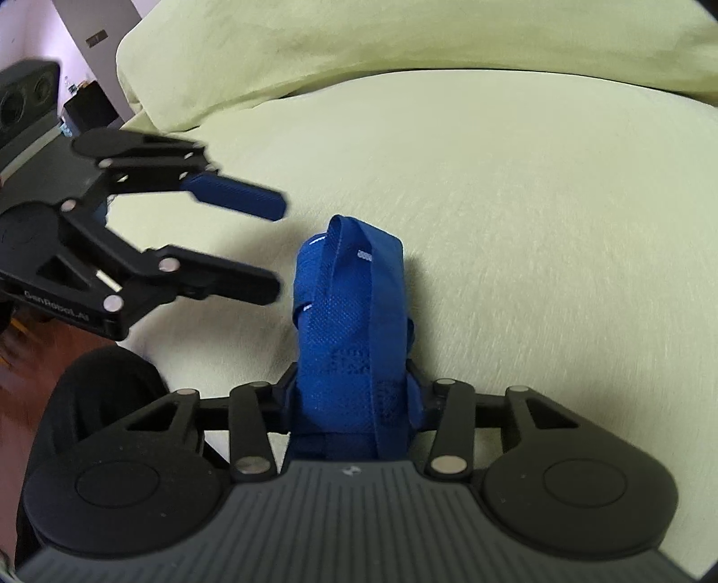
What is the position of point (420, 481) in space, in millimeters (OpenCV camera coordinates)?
(11, 33, 55)

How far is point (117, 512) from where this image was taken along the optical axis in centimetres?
3.8

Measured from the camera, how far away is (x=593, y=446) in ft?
0.179

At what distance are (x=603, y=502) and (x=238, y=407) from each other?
8.7 cm

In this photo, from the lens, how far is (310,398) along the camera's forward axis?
0.108m

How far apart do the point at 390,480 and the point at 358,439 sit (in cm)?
5.1

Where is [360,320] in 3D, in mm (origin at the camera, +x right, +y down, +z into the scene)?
(-1, 5, 114)

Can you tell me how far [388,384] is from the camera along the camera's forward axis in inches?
4.37

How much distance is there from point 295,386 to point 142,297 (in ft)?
0.242

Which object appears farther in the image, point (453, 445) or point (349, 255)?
point (349, 255)

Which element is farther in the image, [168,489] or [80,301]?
[80,301]

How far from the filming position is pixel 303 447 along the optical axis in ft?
0.340

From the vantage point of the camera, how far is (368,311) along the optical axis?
11.5 cm

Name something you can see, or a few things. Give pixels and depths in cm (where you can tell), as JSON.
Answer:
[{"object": "wooden floor", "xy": [27, 358]}, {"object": "pale green sofa seat", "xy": [515, 233]}, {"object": "blue shopping bag", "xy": [348, 332], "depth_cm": 11.3}, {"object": "dark speaker", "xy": [27, 93]}]

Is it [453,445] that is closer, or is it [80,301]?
[453,445]

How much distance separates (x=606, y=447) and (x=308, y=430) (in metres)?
0.089

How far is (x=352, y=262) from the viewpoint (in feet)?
0.394

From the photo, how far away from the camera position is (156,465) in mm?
52
